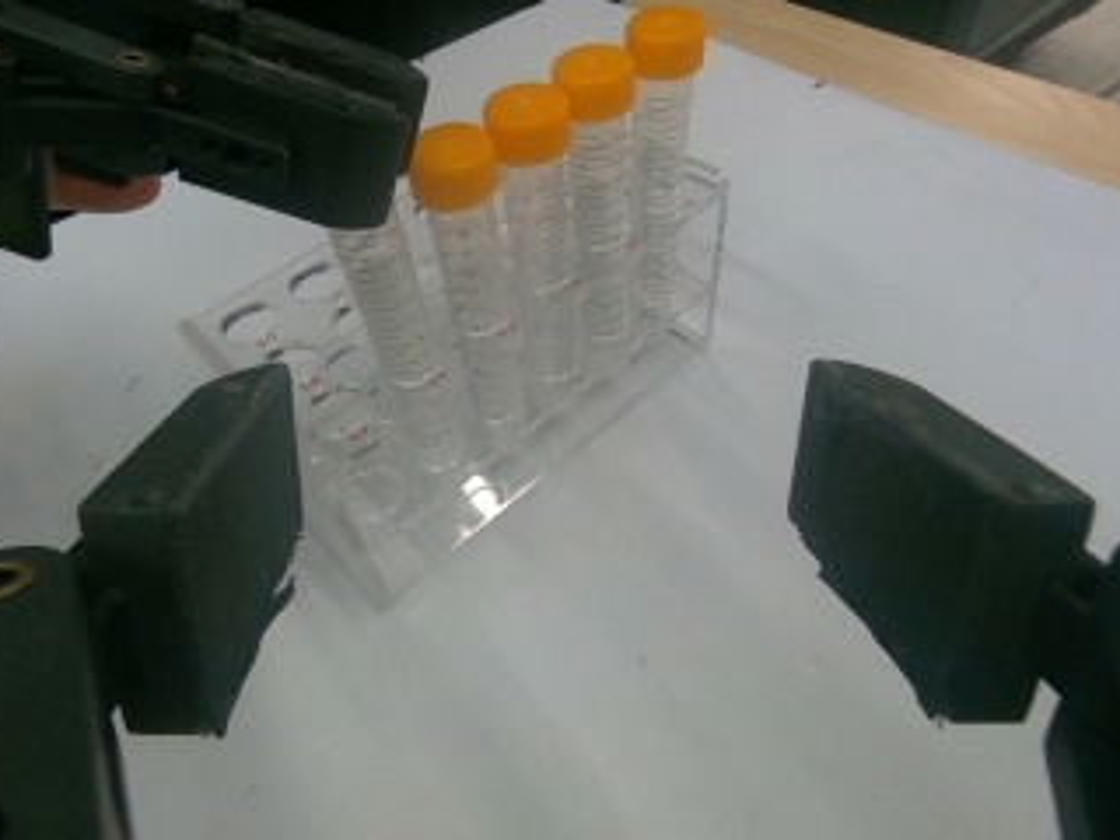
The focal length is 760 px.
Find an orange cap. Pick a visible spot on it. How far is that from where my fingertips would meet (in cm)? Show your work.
Where the fingertips would meet: at (552, 464), depth ≈ 11.2 cm
Orange cap: at (593, 68), depth ≈ 18.7 cm
Ahead = object depth - fingertip depth = 18.7 - 11.2 = 7.5 cm
Right of the fingertips ≈ 1.6 cm
Down from the fingertips ≈ -9.3 cm
Distance = sqrt(ahead^2 + right^2 + down^2) = sqrt(7.5^2 + 1.6^2 + (-9.3)^2) = 12.1 cm
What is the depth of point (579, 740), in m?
0.20
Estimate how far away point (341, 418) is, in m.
0.20
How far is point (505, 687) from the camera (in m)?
0.21
